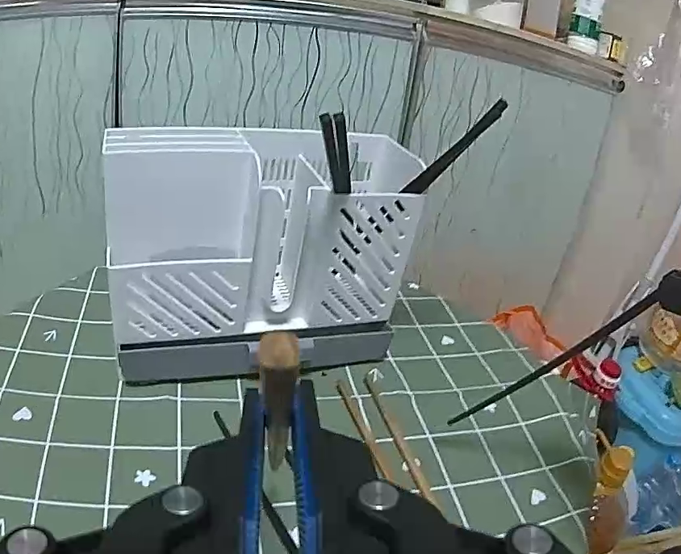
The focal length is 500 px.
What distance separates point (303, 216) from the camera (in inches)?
13.86

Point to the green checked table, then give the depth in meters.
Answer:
[48,443], 0.294 meters

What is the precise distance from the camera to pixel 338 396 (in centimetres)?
40.7

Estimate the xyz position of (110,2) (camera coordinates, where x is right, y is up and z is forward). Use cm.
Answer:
(-31.4, 39.5, 57.3)

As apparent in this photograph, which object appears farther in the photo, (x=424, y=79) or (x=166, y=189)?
(x=424, y=79)

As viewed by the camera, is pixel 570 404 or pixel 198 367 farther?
pixel 570 404

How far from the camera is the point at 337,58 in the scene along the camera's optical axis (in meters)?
0.700

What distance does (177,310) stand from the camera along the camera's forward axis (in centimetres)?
35.1

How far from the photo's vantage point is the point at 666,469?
29.13 inches

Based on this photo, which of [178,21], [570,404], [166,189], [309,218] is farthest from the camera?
[178,21]

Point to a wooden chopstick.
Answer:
(277, 371)

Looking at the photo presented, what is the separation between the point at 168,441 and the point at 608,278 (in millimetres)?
875

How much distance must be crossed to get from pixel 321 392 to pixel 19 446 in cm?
24.4

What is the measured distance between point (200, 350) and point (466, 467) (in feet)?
0.749

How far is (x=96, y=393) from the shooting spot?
348 millimetres

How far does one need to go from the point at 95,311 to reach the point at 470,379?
36.6 cm

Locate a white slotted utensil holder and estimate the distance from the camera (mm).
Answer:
(257, 249), 357 mm

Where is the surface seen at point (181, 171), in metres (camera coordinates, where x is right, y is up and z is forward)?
(-0.106, 0.072, 0.318)

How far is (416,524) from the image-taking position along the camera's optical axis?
0.073m

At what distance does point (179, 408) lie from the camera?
1.168ft
